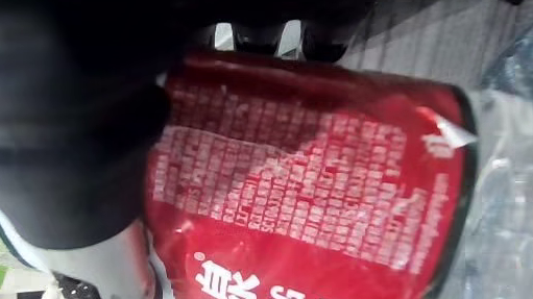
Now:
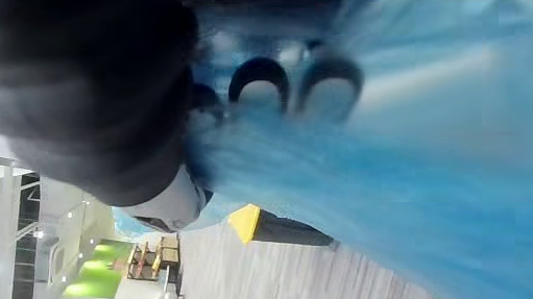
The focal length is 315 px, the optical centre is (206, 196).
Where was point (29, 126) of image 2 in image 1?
on the gripper
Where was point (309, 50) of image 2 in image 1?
moved
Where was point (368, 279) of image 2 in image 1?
hidden
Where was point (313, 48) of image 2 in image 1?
moved
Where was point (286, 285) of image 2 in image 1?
hidden
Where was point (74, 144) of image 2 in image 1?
on the gripper
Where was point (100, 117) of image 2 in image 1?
on the gripper
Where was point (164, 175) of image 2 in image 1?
on the gripper
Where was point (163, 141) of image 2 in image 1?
on the gripper
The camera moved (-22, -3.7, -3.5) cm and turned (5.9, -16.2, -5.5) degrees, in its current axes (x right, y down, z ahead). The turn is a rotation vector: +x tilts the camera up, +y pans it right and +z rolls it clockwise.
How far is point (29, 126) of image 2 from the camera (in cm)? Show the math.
Match in image 1: it moves with the camera, so can't triangulate
Estimated depth ~ 6.3 cm
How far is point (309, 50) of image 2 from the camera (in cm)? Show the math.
Match in image 1: it moved, so can't triangulate
Estimated depth ~ 8.5 cm
